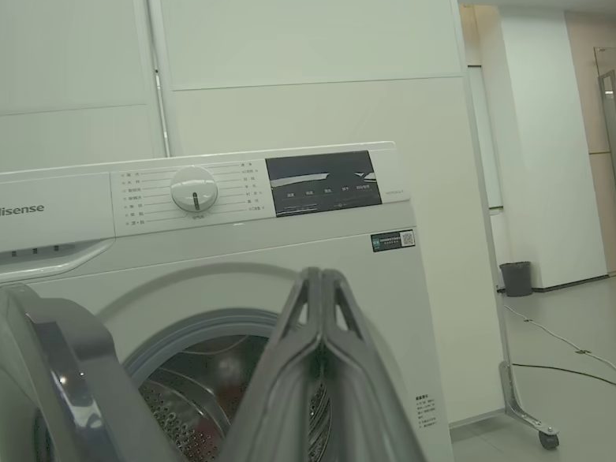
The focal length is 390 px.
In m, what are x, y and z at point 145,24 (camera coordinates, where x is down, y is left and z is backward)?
(-0.463, 0.363, -0.877)

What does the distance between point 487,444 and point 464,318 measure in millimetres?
404

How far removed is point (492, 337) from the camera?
3.862ft

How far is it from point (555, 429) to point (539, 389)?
0.404m

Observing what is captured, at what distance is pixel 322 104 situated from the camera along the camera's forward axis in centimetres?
102.6

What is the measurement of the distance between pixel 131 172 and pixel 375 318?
0.333 meters

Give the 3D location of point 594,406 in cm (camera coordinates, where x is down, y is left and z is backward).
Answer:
(61.2, -99.6, -124.0)

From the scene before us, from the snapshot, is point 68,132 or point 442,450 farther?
point 68,132

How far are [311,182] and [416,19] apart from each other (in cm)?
85.8

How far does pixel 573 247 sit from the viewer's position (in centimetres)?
306.6

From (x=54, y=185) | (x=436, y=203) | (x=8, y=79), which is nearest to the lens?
(x=54, y=185)

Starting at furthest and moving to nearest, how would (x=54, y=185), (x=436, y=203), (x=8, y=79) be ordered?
1. (x=436, y=203)
2. (x=8, y=79)
3. (x=54, y=185)

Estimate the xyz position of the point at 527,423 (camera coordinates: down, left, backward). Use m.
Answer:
(0.607, -0.687, -1.135)

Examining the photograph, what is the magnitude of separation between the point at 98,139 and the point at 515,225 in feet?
10.416

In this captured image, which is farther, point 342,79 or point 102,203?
point 342,79

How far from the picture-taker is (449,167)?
1.112m

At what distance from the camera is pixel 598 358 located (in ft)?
5.271

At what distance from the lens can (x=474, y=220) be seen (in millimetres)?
1144

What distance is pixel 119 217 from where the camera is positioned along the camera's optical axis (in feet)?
1.348

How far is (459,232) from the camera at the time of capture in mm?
1135

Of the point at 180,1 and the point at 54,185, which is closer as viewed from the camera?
the point at 54,185

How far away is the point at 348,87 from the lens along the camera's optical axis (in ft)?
3.412

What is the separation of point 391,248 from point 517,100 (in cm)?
316.9
